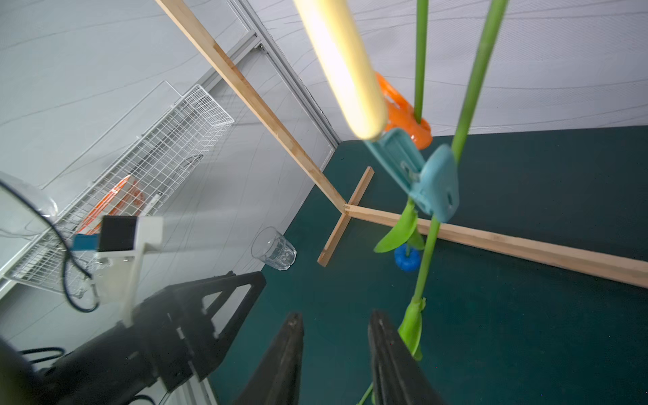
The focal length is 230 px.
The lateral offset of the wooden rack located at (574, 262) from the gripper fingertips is 11.9 in to the right.
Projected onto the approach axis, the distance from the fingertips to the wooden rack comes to 6.3 in.
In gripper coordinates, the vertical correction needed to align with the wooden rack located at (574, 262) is 4.2 in down.
